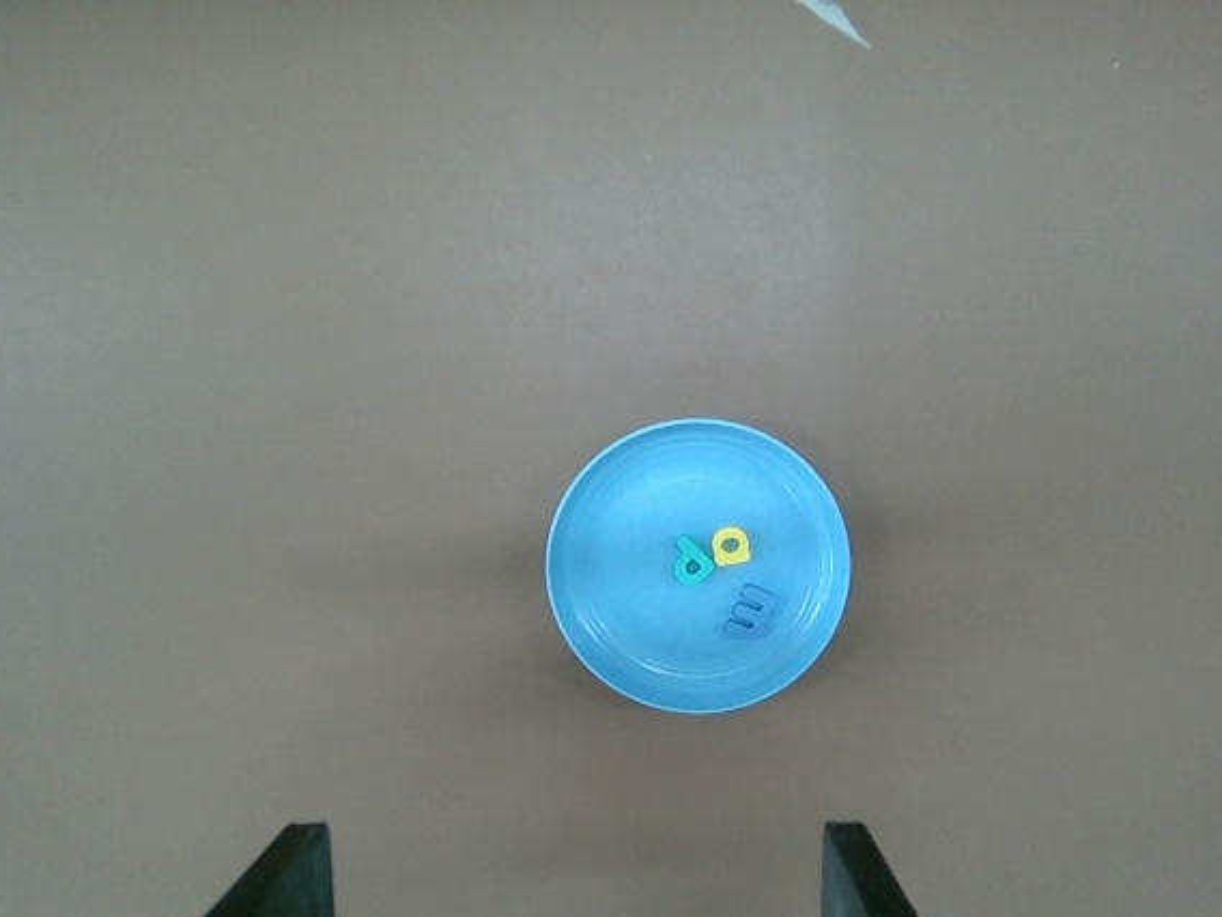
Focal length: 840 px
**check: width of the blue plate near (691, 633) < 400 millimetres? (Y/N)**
Y.

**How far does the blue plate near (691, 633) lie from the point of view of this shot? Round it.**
It's 57 centimetres away.

